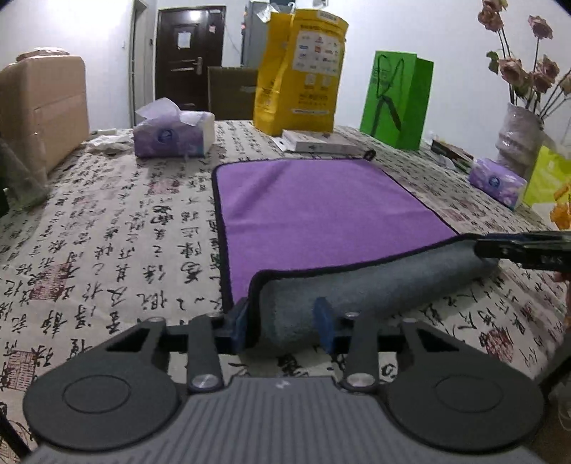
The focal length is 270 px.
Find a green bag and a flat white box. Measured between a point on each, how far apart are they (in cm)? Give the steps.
Green bag: pixel (395, 100), depth ≈ 59.3 cm
Flat white box: pixel (317, 142), depth ≈ 48.1 cm
Offset in the image plane ≈ 29.7 cm
Depth offset = 59.3 − 48.1 = 11.2 cm
Total distance = √(offset in the image plane² + depth offset²) = √(29.7² + 11.2²) = 31.7 cm
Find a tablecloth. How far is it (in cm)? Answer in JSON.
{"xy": [107, 232], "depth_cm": 23.5}
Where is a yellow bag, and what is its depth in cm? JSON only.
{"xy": [300, 71], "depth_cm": 48.4}
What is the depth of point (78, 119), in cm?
43.3
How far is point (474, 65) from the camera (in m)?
0.64
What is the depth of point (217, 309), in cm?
18.0
